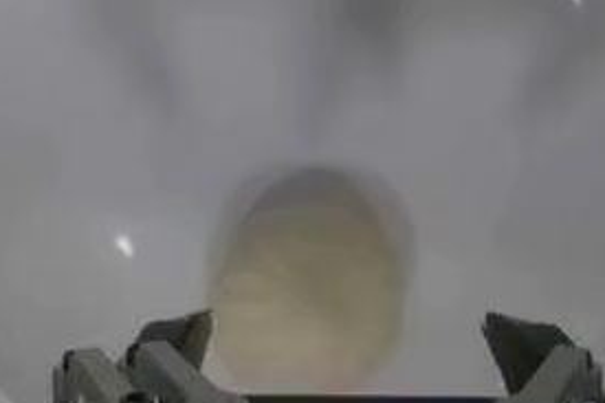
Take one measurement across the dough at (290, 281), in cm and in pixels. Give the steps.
Physical size ~ 8.3 cm
Edge pixels: (214, 281), (403, 281)
Size in the image = 403 - 214 = 189 px
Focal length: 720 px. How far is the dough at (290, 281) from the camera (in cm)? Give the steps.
Depth = focal length * physical size / size in the image = 720 * 8.3 / 189 = 31.6 cm
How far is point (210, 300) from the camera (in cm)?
30.8
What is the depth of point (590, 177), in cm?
32.3
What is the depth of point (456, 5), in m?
0.31
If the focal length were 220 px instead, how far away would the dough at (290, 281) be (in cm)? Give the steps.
Depth = focal length * physical size / size in the image = 220 * 8.3 / 189 = 9.7 cm
